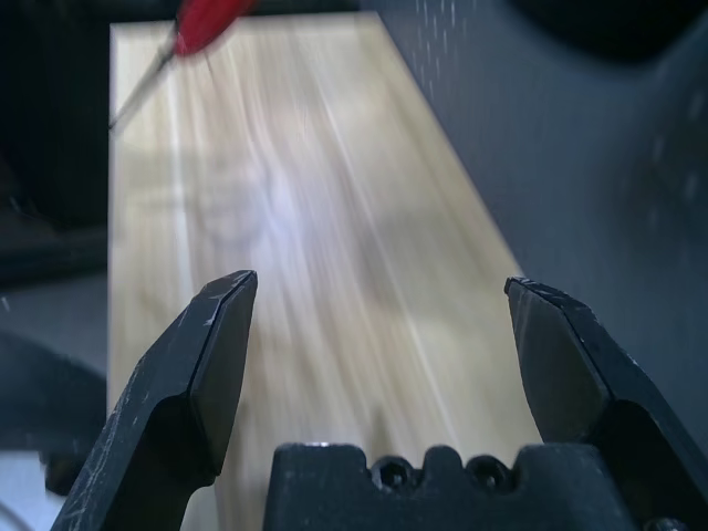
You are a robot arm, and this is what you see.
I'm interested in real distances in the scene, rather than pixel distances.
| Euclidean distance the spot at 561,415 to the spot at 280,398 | 18.9 cm |
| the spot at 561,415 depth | 9.3 cm |
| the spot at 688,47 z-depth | 18.6 cm |
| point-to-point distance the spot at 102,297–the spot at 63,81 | 41.3 cm |
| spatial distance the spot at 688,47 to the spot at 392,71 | 29.9 cm |
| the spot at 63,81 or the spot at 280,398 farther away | The spot at 63,81 |
